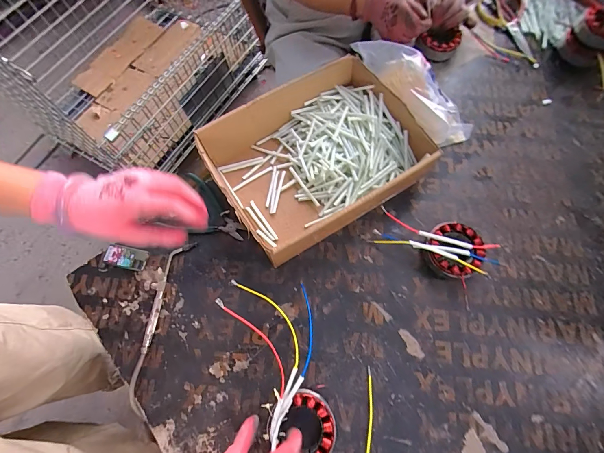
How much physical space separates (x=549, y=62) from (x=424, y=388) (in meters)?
0.707

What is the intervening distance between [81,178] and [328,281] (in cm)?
35.1

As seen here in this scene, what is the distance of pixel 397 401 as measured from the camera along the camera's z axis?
41.9cm

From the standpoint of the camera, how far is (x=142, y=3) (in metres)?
1.508

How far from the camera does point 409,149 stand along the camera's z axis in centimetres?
51.1

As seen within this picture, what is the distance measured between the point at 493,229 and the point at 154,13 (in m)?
1.758

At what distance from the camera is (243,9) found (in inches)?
42.35

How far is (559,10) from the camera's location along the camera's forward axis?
0.644m

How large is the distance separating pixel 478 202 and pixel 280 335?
412mm

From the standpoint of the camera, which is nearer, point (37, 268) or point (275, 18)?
point (275, 18)

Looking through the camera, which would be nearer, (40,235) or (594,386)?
(594,386)

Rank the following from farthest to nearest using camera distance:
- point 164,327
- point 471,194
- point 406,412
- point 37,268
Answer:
point 37,268 > point 471,194 > point 164,327 > point 406,412

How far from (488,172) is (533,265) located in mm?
177

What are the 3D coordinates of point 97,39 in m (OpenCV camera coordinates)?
(-0.908, -0.831, 1.325)

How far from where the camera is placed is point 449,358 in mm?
438

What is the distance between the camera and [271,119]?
53.6cm

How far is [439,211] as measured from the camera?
1.704 feet

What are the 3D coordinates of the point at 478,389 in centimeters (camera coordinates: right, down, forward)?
(25.1, 23.3, 42.2)

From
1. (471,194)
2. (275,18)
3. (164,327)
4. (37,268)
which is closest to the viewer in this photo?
(164,327)

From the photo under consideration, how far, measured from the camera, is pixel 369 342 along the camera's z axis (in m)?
0.446

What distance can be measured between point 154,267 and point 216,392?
0.218 meters

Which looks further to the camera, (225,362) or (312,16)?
(312,16)

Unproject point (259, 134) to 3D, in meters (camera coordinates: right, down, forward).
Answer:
(-0.078, -0.168, 0.545)
